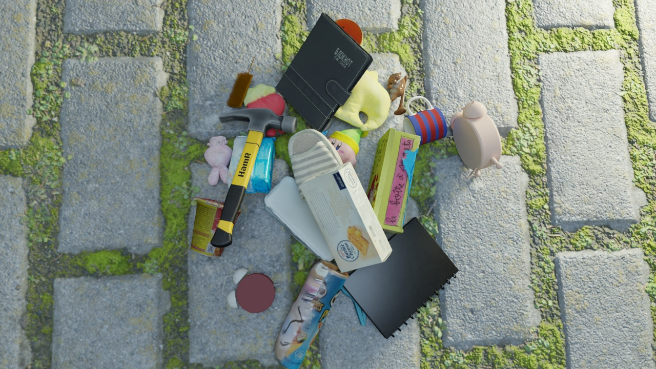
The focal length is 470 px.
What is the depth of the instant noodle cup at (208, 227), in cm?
102.1
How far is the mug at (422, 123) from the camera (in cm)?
109.1
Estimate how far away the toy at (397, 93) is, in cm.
112.0
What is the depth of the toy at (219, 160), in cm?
105.8
